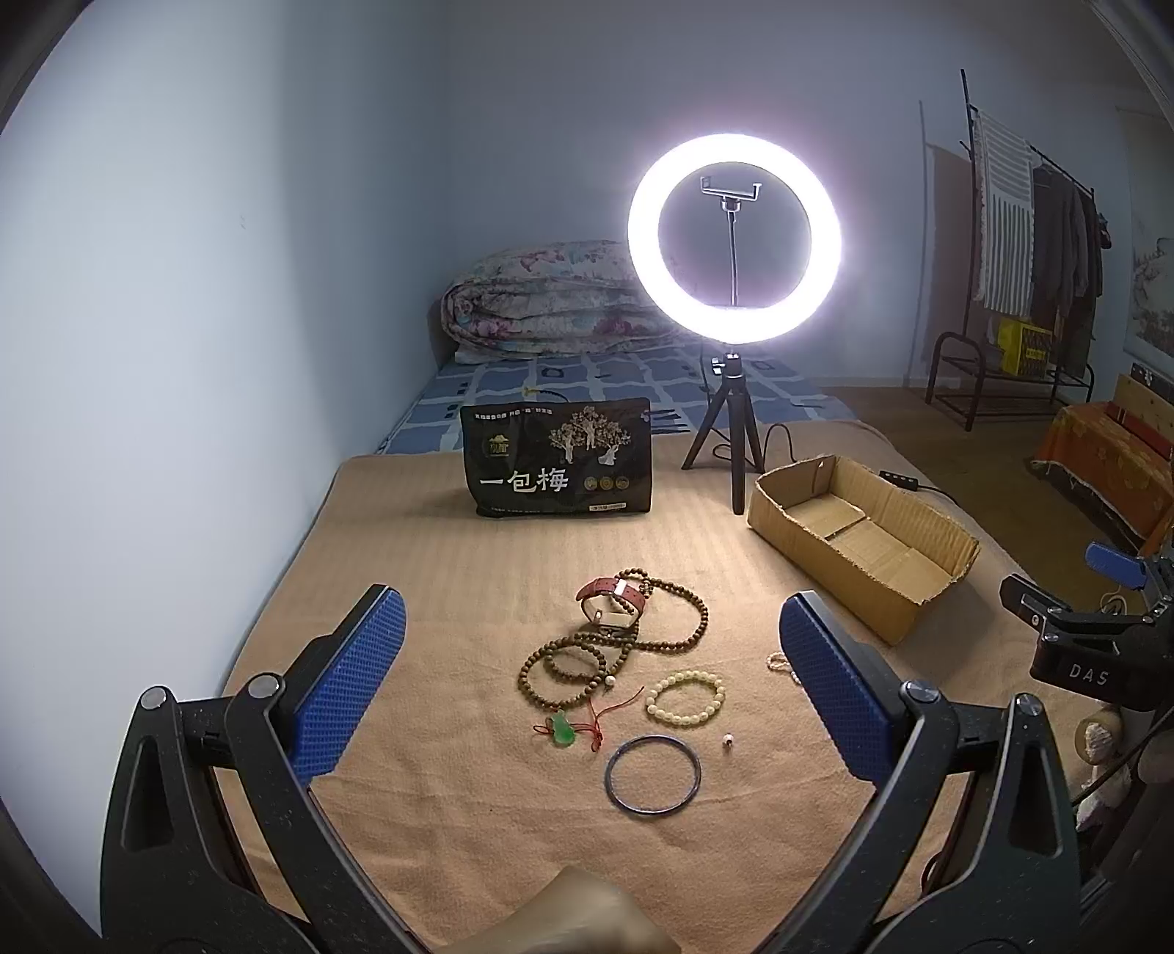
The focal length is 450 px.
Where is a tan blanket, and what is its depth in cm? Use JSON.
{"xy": [458, 809], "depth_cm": 24.7}
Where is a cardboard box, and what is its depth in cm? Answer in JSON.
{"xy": [882, 551], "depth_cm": 45.6}
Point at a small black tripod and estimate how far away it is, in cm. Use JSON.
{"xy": [731, 392], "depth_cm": 55.8}
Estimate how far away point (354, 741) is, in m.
0.29
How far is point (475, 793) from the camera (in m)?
0.26
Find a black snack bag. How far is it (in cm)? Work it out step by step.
Pixel: (532, 459)
Endpoints: (464, 460), (650, 454)
Size in the image = √((650 - 464)² + (460 - 454)²) = 186 px
Physical size ≈ 23.2 cm
Distance from the camera = focal length · physical size / size in the image = 450 · 23.2 / 186 = 56.1 cm
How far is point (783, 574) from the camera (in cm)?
45.2
